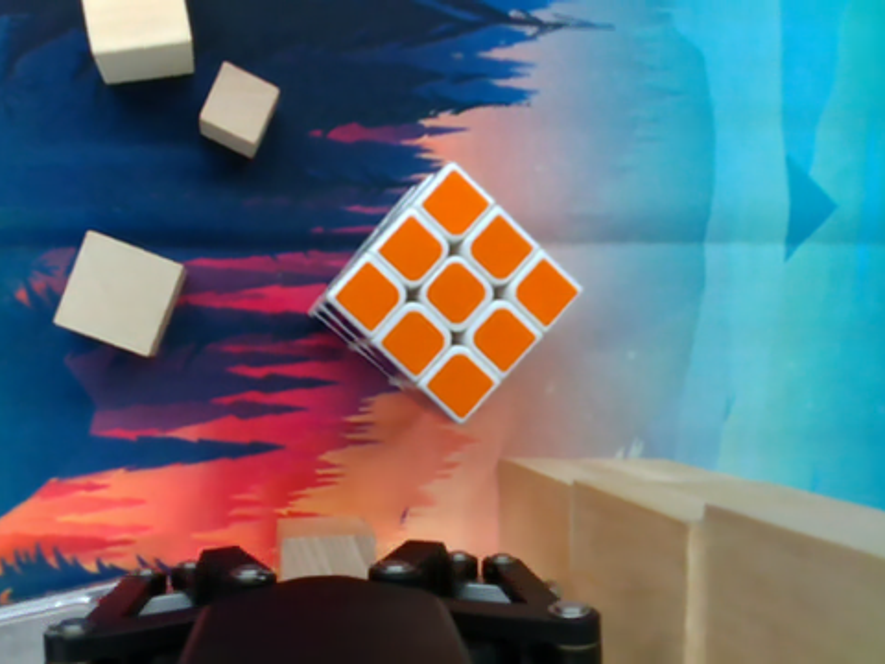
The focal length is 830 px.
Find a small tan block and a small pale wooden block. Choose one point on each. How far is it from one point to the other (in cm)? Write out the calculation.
Small tan block: pixel (327, 543), depth ~ 26.6 cm
Small pale wooden block: pixel (122, 292), depth ~ 25.4 cm
Difference in the image plane ~ 10.1 cm
Depth difference = 26.6 - 25.4 = 1.2 cm
Distance = sqrt(difference in the image plane**2 + depth difference**2) = sqrt(10.1**2 + 1.2**2) = 10.2 cm
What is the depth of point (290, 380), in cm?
29.0
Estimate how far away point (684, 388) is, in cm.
30.9
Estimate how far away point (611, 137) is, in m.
0.305
